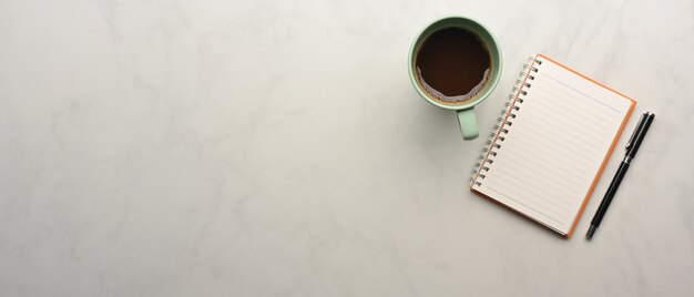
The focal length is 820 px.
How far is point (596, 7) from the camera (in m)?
0.821
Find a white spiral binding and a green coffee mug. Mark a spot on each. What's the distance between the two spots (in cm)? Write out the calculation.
White spiral binding: pixel (504, 121), depth ≈ 81.7 cm
Green coffee mug: pixel (482, 93), depth ≈ 77.3 cm
Offset across the image ≈ 3.8 cm
Depth offset = 81.7 − 77.3 = 4.4 cm
Straight-line distance = √(offset across the image² + depth offset²) = √(3.8² + 4.4²) = 5.8 cm
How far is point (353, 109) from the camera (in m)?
0.834
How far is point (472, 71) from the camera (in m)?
0.780
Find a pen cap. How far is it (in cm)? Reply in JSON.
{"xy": [639, 133], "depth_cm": 81.9}
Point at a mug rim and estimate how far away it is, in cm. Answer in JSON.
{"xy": [487, 88], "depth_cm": 77.3}
